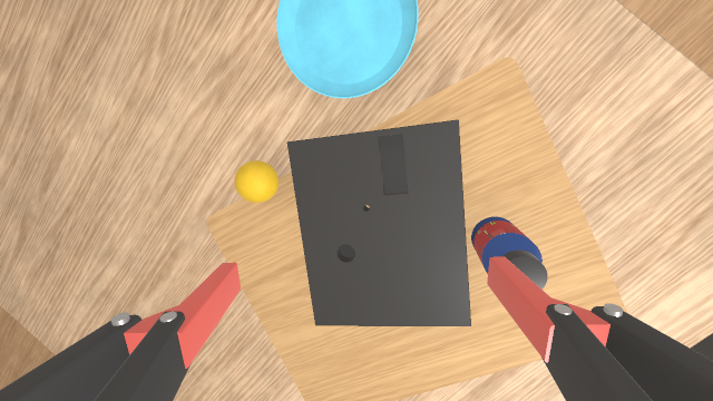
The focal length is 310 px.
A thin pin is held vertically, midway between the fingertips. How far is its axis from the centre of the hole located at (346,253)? 73 mm
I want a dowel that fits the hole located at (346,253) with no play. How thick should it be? 20 mm
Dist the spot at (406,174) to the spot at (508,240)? 108 mm
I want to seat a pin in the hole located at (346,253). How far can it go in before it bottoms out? 13 mm
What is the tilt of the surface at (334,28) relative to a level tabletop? 0°
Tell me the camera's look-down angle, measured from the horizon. 74°
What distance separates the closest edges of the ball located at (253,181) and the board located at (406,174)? 15 mm
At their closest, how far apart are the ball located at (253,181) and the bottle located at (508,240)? 198 mm
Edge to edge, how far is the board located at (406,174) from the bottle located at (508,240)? 7 mm
